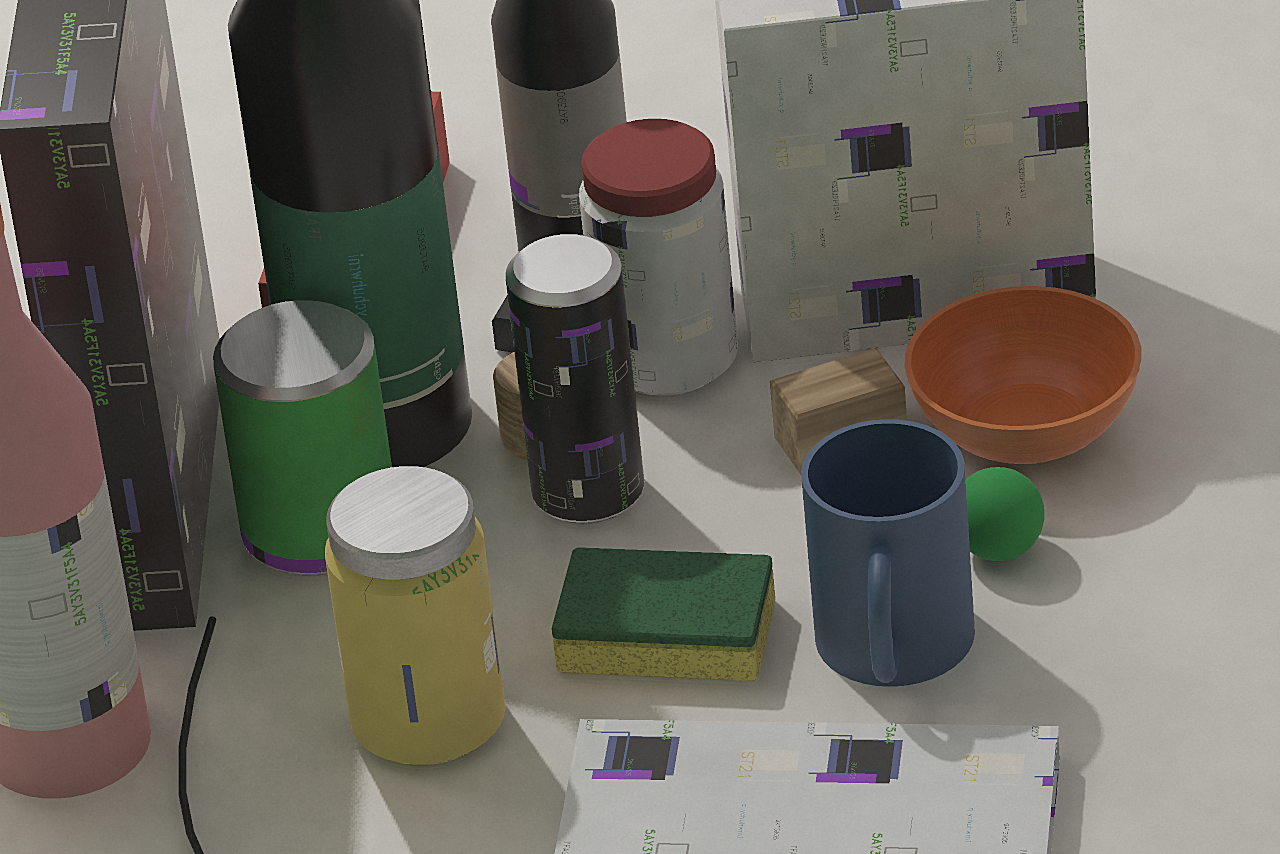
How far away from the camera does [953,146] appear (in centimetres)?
269.0

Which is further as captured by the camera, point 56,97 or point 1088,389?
point 1088,389

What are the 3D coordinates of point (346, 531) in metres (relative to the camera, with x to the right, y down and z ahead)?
(-0.127, 0.045, 2.484)

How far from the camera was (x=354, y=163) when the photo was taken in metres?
2.602

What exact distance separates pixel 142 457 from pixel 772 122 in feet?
1.113

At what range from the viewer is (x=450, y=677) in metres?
2.511

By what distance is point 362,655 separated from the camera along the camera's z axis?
2509mm

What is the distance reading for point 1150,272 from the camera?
2.789m

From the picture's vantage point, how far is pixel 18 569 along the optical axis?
8.097 ft

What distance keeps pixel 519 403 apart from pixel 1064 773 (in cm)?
34.5

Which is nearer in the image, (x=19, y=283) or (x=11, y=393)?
(x=11, y=393)

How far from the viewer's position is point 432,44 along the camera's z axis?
9.834 feet

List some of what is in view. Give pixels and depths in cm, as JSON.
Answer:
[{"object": "jar", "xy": [665, 248], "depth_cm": 268.3}]

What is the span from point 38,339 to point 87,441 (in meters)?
0.051

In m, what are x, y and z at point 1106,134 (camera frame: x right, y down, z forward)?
(0.234, -0.147, 2.883)

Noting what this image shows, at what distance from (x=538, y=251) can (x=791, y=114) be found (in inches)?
5.70

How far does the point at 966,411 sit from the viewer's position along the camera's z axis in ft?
8.877

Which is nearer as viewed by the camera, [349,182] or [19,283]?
[349,182]
